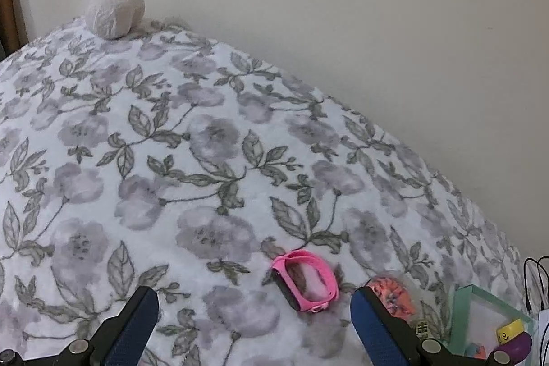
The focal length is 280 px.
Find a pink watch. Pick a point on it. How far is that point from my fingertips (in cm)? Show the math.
Where the fingertips would meet: at (252, 288), depth ≈ 13.1 cm
Pink watch: at (299, 256), depth ≈ 24.9 cm
Forward = object depth - fingertip depth = 24.9 - 13.1 = 11.8 cm
Right of the fingertips ≈ 4.3 cm
Down from the fingertips ≈ 0.2 cm
Total distance = sqrt(forward^2 + right^2 + down^2) = sqrt(11.8^2 + 4.3^2 + 0.2^2) = 12.6 cm
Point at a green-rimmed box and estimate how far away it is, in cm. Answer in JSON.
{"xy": [480, 313], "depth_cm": 27.1}
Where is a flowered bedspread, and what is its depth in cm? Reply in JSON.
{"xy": [162, 158], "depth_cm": 28.4}
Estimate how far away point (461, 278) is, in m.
0.29
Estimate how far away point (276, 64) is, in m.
0.43
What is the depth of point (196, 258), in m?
0.24
